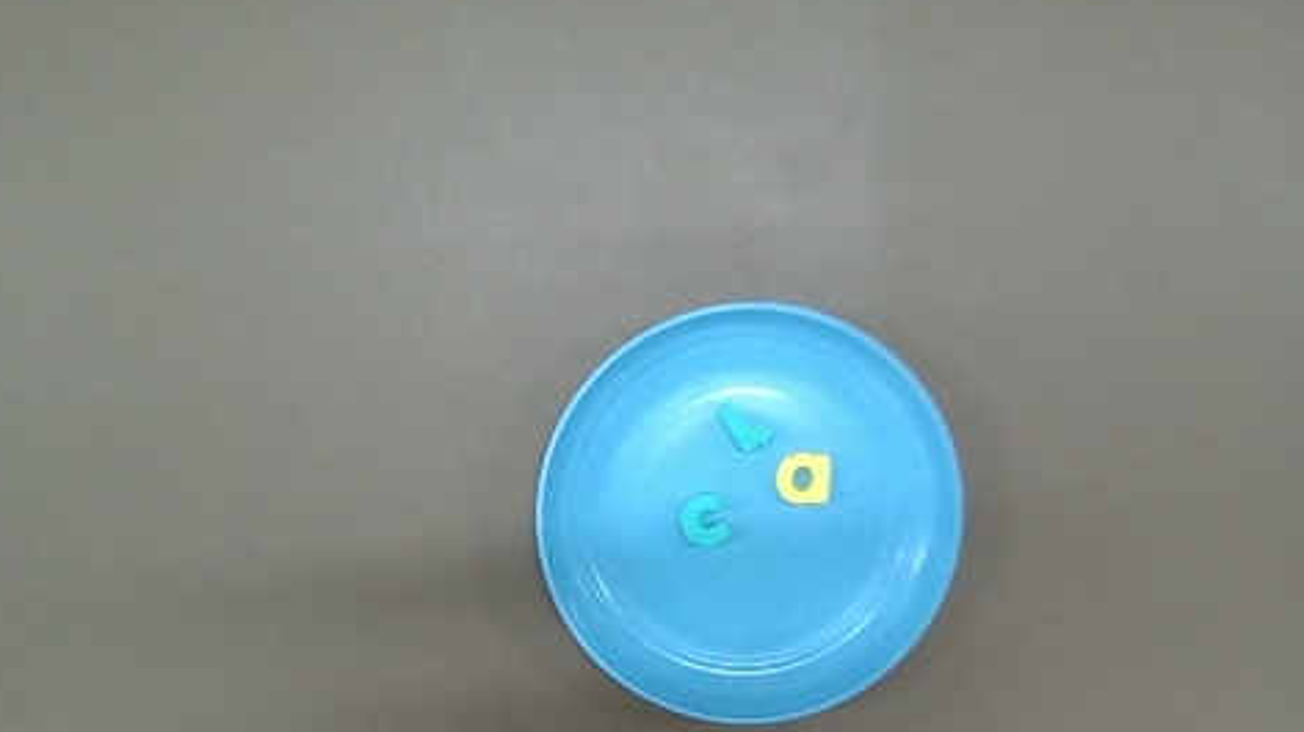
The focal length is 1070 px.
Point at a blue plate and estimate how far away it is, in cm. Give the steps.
Pixel: (755, 506)
Endpoints: (537, 513), (962, 513)
Size in the image = 962 - 537 = 425 px
Physical size ≈ 19.9 cm
Depth = focal length * physical size / size in the image = 1070 * 19.9 / 425 = 50.1 cm
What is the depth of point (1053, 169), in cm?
50.6
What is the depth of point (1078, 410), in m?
0.52
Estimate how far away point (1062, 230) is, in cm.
51.0
